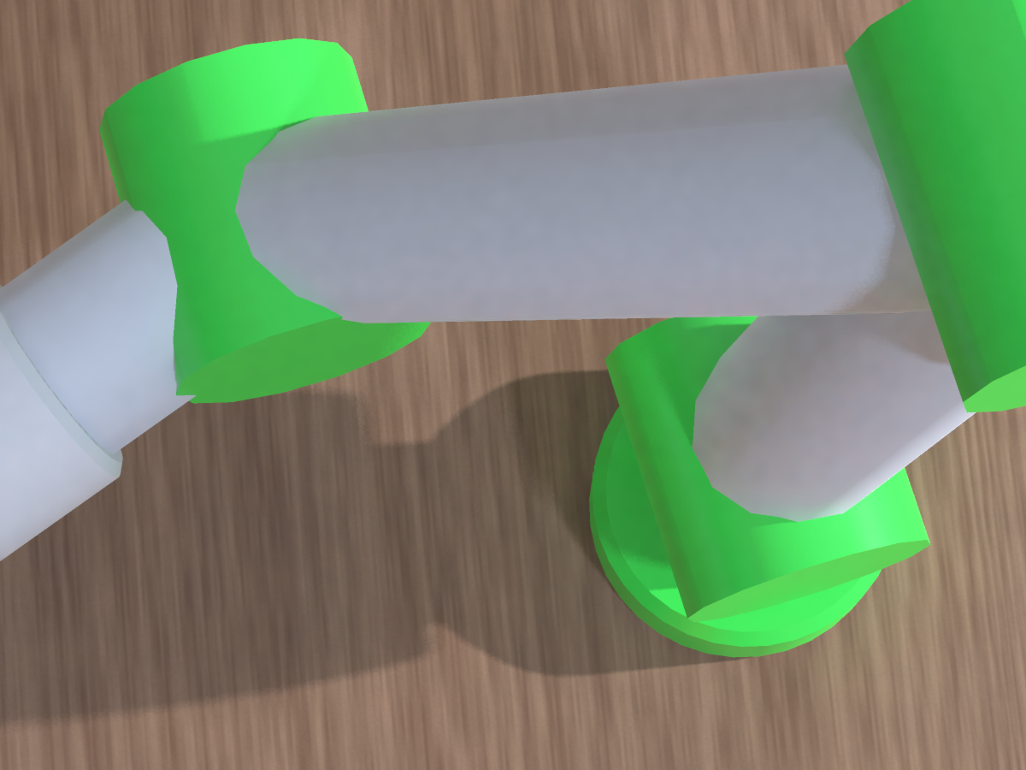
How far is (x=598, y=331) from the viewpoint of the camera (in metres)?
0.989

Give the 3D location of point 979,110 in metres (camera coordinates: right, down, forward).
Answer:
(0.093, -0.055, 0.617)

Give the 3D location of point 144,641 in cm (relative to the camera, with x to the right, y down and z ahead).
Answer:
(-11.6, 8.0, 96.8)

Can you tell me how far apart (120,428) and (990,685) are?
30.0 centimetres

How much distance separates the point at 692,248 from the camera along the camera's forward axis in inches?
27.22

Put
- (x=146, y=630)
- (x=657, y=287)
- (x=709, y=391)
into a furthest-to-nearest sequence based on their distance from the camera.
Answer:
(x=146, y=630)
(x=709, y=391)
(x=657, y=287)

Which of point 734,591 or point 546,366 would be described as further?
point 546,366

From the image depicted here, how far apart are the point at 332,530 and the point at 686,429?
164mm

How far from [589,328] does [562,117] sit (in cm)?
26.3

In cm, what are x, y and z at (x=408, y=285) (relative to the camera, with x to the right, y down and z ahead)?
(-2.6, -2.5, 77.0)

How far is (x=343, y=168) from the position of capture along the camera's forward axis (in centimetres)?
78.1

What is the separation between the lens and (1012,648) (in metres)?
0.970

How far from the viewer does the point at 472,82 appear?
100.6 centimetres

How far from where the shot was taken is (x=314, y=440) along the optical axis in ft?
3.219

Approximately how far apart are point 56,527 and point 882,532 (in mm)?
277

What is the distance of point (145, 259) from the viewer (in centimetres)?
82.0

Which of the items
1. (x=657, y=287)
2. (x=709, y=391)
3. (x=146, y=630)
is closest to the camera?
(x=657, y=287)

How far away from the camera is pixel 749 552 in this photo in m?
0.843

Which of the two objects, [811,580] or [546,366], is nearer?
[811,580]

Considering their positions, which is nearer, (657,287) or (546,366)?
(657,287)

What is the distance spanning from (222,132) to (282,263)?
1.63 inches

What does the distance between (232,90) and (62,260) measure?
0.217 ft

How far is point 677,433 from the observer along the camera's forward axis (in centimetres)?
85.6
